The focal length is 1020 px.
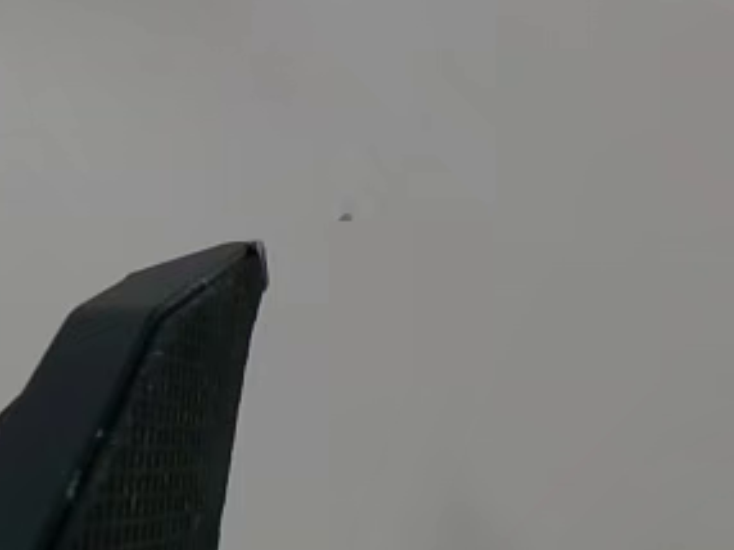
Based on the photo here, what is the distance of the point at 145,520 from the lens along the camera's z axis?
0.073m

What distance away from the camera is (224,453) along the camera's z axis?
0.303 feet

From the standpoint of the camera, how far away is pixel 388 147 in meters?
0.244

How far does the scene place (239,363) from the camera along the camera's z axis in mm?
98

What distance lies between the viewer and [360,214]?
0.767 ft

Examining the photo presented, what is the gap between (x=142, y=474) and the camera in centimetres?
7.2

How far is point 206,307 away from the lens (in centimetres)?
8.7

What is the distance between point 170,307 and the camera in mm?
82
